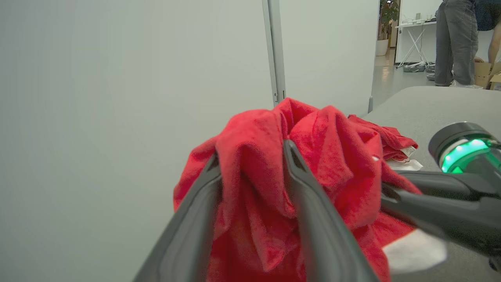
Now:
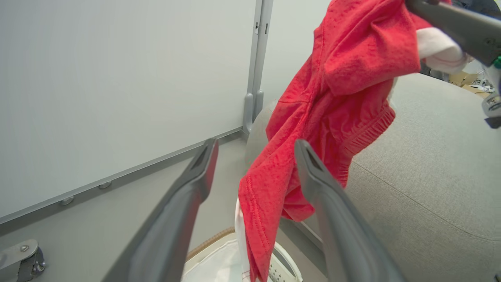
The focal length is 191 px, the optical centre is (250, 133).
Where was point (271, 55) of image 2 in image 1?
hidden
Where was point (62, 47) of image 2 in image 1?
[131, 163]
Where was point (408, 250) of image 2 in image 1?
out of view
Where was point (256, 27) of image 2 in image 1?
[274, 96]
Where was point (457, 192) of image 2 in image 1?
out of view
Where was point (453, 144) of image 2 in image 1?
out of view
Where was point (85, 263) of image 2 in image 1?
out of view
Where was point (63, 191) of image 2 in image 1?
out of view
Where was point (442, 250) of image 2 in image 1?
out of view
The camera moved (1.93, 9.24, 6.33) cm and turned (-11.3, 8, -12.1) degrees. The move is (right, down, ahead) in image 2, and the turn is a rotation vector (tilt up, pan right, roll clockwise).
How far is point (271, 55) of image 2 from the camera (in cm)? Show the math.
In image 1: hidden, so can't triangulate
Depth ≈ 79.2 cm
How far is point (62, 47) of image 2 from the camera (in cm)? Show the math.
In image 1: (131, 163)
Lens distortion: too large to triangulate
Depth ≈ 37.3 cm
